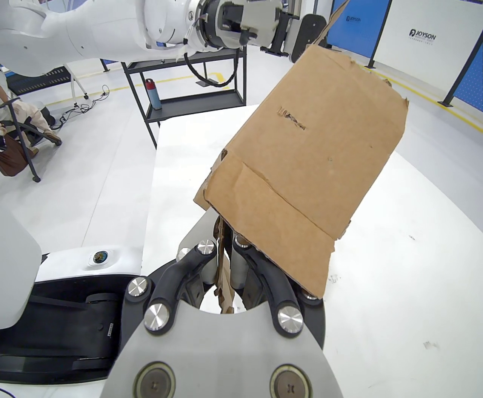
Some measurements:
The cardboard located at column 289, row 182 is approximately 7 cm in width.
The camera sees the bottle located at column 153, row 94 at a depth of 123 cm.
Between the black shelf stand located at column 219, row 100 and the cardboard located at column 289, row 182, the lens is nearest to the cardboard.
